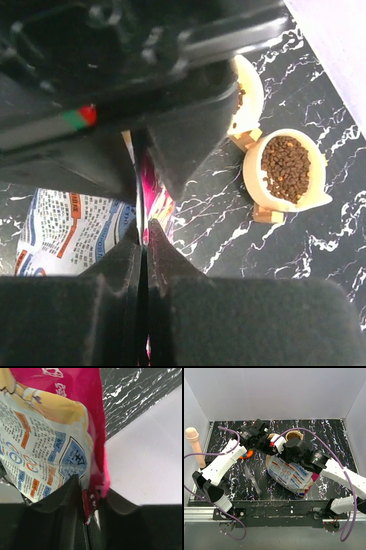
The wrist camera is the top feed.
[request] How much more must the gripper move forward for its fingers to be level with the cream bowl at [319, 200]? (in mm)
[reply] 193 millimetres.
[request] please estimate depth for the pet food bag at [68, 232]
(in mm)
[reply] 222 millimetres.
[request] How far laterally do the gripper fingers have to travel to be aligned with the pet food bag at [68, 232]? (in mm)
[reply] 58 millimetres left.
